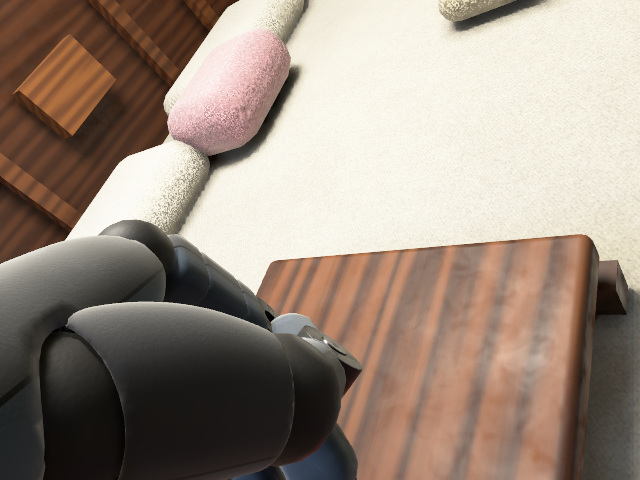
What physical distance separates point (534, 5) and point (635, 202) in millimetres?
542

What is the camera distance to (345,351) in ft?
0.424

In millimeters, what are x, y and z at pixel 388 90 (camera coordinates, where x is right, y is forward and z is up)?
(144, 1126, 314)

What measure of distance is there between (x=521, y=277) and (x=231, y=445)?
0.496m

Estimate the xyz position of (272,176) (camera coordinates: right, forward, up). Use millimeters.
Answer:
(-105, 1189, 141)

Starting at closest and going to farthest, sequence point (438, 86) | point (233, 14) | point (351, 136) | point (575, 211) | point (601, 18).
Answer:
point (575, 211) → point (601, 18) → point (438, 86) → point (351, 136) → point (233, 14)

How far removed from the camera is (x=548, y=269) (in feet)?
1.689

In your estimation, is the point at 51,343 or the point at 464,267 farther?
the point at 464,267

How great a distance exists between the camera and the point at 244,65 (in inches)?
50.89

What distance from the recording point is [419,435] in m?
0.488

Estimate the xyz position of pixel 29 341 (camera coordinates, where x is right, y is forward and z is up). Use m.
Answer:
(-0.035, 0.064, -0.012)

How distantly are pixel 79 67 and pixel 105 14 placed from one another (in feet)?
0.752

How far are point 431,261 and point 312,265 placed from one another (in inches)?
7.12

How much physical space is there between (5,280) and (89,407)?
22mm

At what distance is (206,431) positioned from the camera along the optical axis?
0.074 m

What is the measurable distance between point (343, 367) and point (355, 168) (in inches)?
36.13

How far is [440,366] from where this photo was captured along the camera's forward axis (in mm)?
518

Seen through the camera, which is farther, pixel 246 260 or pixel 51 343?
pixel 246 260

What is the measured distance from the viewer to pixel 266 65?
1.325 m

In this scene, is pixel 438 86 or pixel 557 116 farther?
pixel 438 86

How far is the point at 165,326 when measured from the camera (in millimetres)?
76

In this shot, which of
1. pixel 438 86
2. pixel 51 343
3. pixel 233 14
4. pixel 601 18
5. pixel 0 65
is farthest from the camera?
pixel 233 14

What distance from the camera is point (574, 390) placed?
1.438ft
